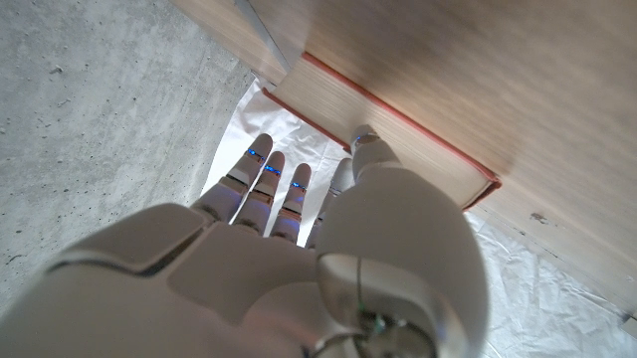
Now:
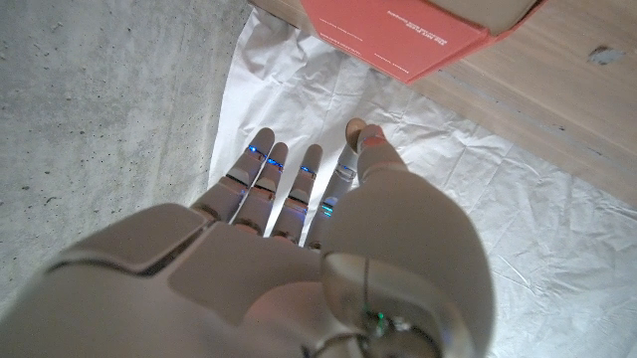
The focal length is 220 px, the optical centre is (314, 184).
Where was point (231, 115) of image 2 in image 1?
[222, 167]
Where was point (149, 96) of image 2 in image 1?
[143, 152]
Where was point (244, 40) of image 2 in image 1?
[244, 103]
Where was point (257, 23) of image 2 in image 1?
[257, 90]
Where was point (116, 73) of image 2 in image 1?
[114, 135]
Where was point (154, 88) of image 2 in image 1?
[149, 144]
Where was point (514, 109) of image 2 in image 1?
[481, 208]
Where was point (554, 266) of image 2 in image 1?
[527, 344]
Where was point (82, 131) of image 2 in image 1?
[66, 189]
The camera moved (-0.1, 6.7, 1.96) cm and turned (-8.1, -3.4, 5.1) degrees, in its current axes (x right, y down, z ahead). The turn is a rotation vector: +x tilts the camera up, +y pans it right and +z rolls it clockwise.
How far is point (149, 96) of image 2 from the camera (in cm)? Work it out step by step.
Match in image 1: (143, 152)
Lens distortion: small, but non-square pixels can throw off triangulation
Depth ≈ 43.7 cm
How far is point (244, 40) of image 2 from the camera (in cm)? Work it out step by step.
Match in image 1: (244, 103)
Lens distortion: small, but non-square pixels can throw off triangulation
Depth ≈ 55.0 cm
